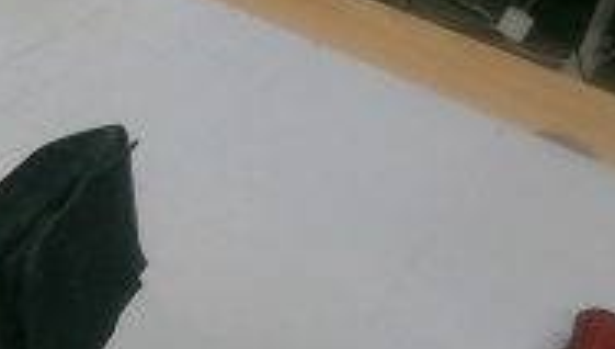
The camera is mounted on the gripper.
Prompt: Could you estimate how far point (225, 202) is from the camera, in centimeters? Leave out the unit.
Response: 32.5

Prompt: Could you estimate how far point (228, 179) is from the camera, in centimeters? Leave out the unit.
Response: 33.5

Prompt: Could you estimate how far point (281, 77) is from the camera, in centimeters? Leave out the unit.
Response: 39.6

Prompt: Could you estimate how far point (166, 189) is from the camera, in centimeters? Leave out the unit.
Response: 32.7

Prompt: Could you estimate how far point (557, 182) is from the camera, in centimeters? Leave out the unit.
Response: 35.1

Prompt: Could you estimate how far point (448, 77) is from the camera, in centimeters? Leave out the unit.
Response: 43.9

